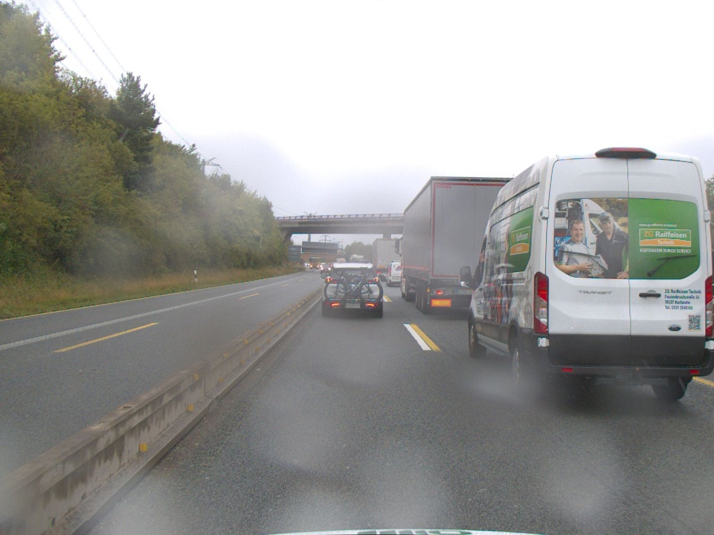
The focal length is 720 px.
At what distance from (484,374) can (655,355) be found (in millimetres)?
3228

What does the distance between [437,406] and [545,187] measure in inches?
102

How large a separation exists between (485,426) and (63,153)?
34094 millimetres

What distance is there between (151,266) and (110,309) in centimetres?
2151

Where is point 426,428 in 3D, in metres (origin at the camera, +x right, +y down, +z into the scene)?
(0.68, 1.49, 7.00)

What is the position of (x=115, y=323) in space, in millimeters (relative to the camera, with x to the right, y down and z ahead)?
(-5966, 1328, 17985)

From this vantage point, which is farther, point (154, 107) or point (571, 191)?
point (154, 107)

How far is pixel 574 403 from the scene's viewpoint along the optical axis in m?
7.38

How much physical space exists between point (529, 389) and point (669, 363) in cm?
141

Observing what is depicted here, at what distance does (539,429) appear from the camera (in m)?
7.18

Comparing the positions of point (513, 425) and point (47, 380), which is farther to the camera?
point (47, 380)

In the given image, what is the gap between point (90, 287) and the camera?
3050 cm

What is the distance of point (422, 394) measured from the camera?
28.6 ft

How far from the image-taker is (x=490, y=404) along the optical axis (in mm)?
7981

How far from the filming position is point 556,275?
24.6 ft

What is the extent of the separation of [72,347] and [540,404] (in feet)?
29.2

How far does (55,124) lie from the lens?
38.0 m

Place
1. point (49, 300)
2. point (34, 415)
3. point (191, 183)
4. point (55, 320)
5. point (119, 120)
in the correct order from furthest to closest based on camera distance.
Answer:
point (191, 183) → point (119, 120) → point (49, 300) → point (55, 320) → point (34, 415)

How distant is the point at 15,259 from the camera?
26.3 m

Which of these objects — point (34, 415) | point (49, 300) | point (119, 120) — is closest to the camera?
point (34, 415)

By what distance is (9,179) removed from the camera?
98.4 feet

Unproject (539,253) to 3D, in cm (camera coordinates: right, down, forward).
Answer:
(198, -14, 775)

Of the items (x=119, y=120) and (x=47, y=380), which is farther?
(x=119, y=120)
